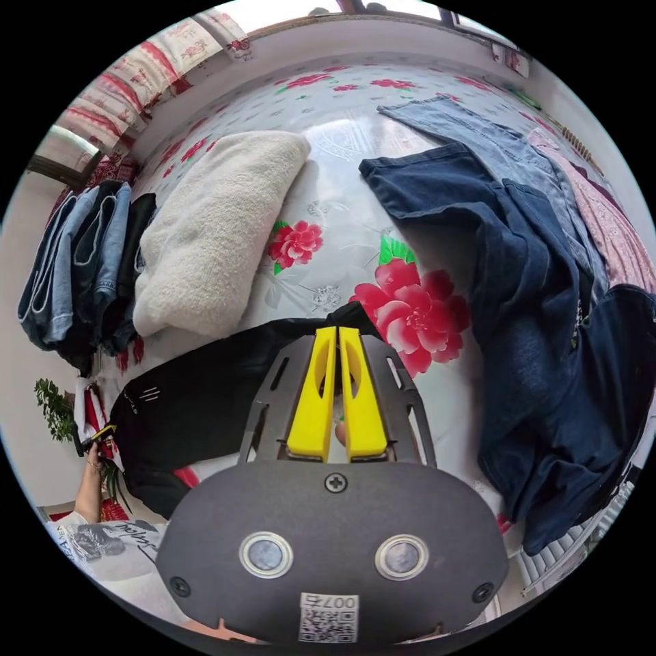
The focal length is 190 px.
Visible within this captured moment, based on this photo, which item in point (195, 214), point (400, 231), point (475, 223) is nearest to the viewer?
point (475, 223)

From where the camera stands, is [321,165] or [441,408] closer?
[441,408]

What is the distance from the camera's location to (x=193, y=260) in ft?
0.562

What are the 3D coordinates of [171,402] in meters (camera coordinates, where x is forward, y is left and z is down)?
(0.288, 0.311, 0.134)

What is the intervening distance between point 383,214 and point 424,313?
0.152 meters

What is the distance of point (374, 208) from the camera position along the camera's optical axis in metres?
0.239

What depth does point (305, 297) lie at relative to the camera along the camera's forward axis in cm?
24.9

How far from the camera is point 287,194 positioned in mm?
274

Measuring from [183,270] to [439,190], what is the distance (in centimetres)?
35.6

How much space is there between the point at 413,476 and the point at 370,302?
0.204m

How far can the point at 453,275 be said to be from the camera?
208 millimetres

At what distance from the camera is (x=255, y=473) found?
0.045 metres

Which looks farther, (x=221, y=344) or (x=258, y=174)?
(x=221, y=344)

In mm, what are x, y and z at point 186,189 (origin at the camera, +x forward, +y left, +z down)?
(225, 256, -257)

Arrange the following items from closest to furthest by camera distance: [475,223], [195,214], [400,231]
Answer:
1. [475,223]
2. [195,214]
3. [400,231]

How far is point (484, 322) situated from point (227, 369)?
32.0 cm

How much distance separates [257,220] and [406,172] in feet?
0.779

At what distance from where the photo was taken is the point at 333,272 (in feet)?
0.798

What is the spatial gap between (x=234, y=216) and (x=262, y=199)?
49 mm

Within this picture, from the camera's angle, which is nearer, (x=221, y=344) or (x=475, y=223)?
(x=475, y=223)

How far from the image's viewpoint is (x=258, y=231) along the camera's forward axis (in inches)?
8.48

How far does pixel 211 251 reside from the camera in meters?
0.176

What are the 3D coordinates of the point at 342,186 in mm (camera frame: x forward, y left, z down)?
(253, -21, -233)
